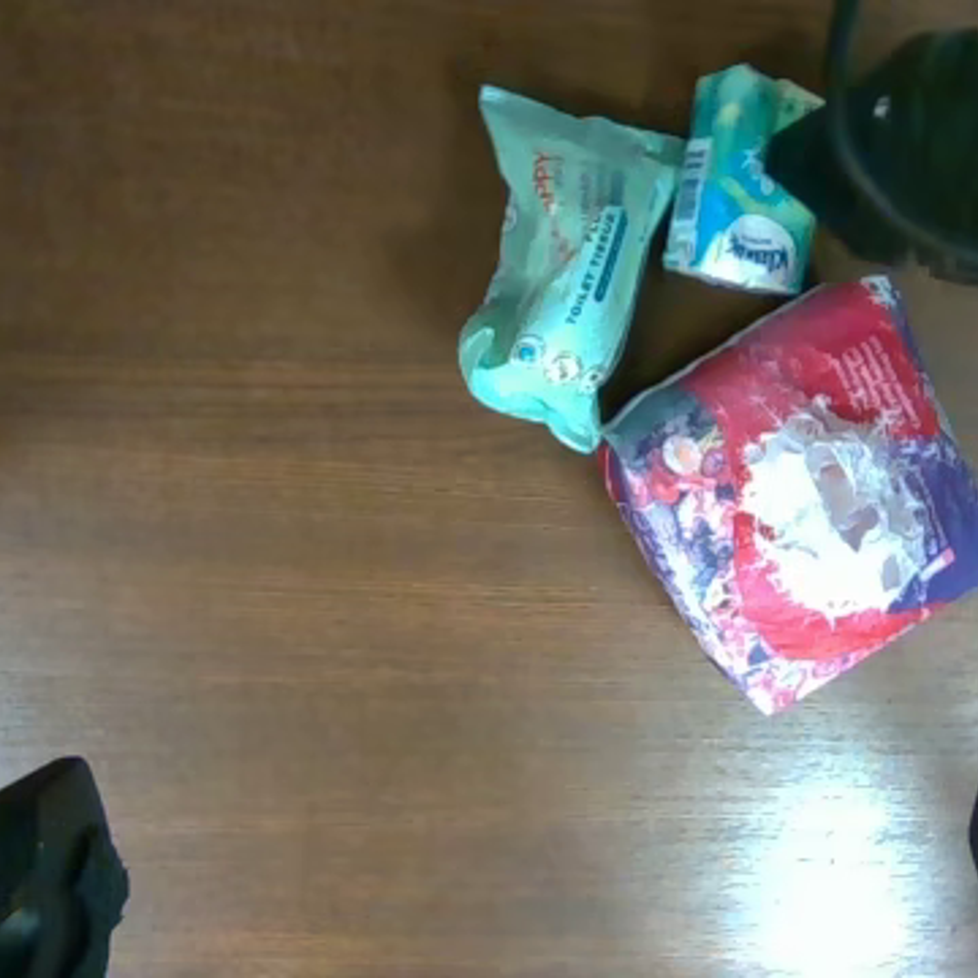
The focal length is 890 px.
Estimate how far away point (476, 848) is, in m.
0.397
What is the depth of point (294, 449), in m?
0.356
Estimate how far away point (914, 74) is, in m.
0.256
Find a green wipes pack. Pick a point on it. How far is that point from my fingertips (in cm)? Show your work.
Where the fingertips would meet: at (536, 803), depth ≈ 9.5 cm
Green wipes pack: at (588, 167), depth ≈ 31.4 cm
Forward = object depth − fingertip depth = 31.4 − 9.5 = 21.9 cm
Right of the fingertips ≈ 1.6 cm
Down from the fingertips ≈ -14.9 cm
Straight-line distance = √(forward² + right² + down²) = √(21.9² + 1.6² + (-14.9)²) = 26.5 cm
